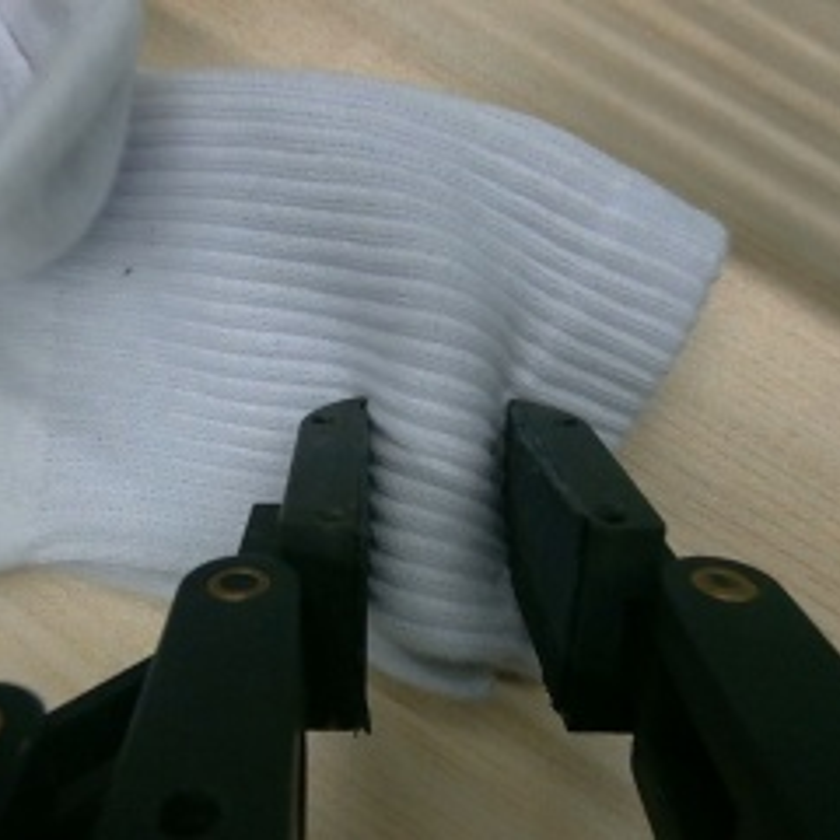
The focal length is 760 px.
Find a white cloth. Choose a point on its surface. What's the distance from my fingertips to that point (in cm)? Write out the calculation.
Where the fingertips would meet: at (433, 463), depth: about 11.2 cm
White cloth: at (243, 260), depth: about 9.6 cm
Forward = object depth - fingertip depth = 9.6 - 11.2 = -1.6 cm
Right of the fingertips: about -2.5 cm
Down from the fingertips: about -2.6 cm
Total distance = sqrt(forward^2 + right^2 + down^2) = sqrt((-1.6)^2 + (-2.5)^2 + (-2.6)^2) = 3.9 cm
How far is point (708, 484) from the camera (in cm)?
11.4
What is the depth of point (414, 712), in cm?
11.3
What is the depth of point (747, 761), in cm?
5.1
